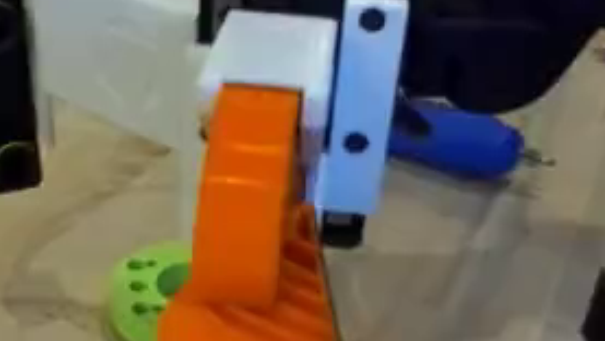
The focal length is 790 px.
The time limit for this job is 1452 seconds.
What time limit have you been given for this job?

My time limit for this job is 1452 seconds.

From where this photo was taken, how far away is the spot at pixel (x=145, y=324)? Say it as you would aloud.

Thirty-eight centimetres

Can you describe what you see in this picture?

I see an orange ribbed gripper part attached to white pieces with dark screws, above a light brown surface with a round green object with holes and a blue object lying behind.

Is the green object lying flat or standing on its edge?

The green object is lying flat on the surface.

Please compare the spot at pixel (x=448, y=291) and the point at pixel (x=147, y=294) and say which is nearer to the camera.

The point at pixel (x=147, y=294)

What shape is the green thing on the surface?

It is round, like a disc or ring with holes in it.

